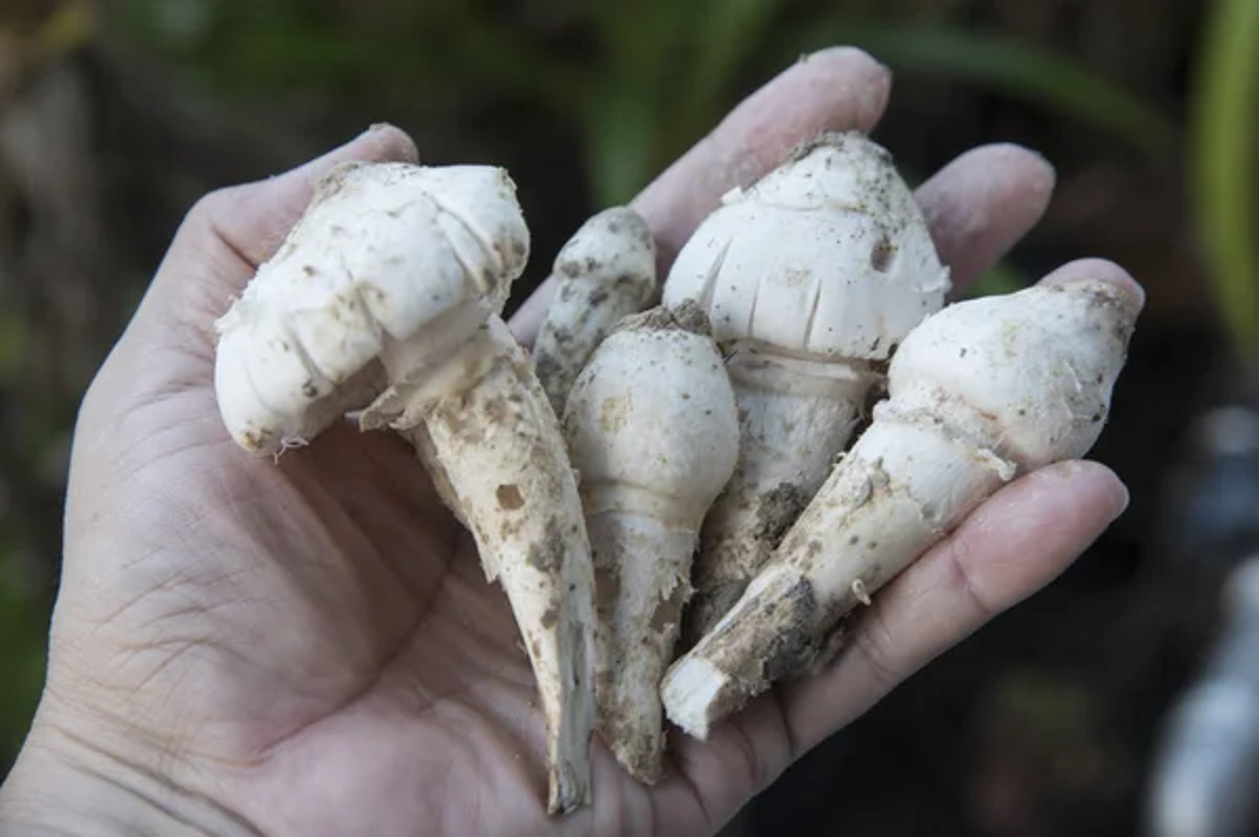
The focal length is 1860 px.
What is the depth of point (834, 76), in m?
0.329
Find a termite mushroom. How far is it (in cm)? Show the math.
Position in the image: (431, 384)
Opposite edges: (324, 183), (588, 800)
Apparent size = sqrt((588 - 324)^2 + (800 - 183)^2) = 671 px
Real size: about 9.3 cm
Distance = focal length * real size / apparent size = 1860 * 9.3 / 671 = 25.8 cm
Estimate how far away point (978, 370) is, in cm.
26.9
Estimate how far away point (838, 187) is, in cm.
28.9
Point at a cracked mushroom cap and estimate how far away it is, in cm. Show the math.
Position in the image: (366, 294)
Opposite edges: (223, 412), (504, 173)
Apparent size = sqrt((504 - 223)^2 + (412 - 173)^2) = 369 px
Real size: about 5.0 cm
Distance = focal length * real size / apparent size = 1860 * 5.0 / 369 = 25.2 cm
